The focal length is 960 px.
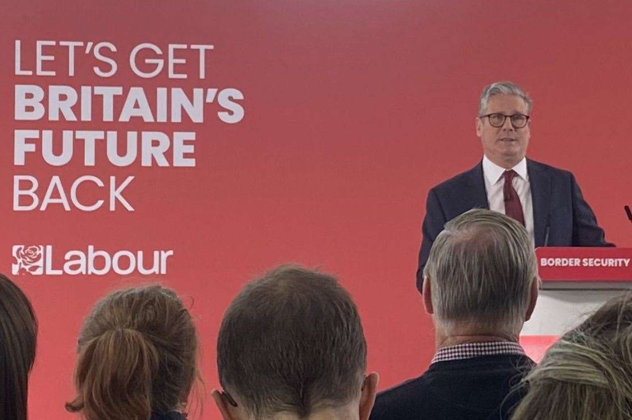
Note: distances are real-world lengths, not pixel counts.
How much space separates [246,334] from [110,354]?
0.75 metres

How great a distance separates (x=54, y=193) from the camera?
493cm

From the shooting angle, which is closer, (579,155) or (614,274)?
(614,274)

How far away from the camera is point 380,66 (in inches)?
207

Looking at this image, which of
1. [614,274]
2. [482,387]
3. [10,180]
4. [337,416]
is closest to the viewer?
[337,416]

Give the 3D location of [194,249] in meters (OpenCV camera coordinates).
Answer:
(-0.63, 0.20, 5.00)

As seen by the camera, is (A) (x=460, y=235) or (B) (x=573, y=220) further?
(B) (x=573, y=220)

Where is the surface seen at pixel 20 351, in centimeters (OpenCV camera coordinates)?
(-45, 22, 148)

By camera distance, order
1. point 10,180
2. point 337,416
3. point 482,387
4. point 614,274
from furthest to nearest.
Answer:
point 10,180, point 614,274, point 482,387, point 337,416

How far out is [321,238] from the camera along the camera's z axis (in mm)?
5086

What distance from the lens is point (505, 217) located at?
1946mm

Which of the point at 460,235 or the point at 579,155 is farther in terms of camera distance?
the point at 579,155

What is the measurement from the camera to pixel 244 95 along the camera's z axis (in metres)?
5.12

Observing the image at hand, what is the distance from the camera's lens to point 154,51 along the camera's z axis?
509 centimetres

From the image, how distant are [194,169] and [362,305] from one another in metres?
1.14

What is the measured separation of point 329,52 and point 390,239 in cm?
107

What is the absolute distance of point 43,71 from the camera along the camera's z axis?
500cm

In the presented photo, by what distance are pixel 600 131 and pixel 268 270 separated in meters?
4.28

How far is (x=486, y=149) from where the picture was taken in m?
5.11

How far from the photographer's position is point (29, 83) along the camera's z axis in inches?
196

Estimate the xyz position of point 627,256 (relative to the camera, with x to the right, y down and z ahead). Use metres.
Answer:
(1.24, 0.18, 3.83)

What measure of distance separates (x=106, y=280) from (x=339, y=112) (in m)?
1.52

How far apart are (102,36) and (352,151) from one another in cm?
145
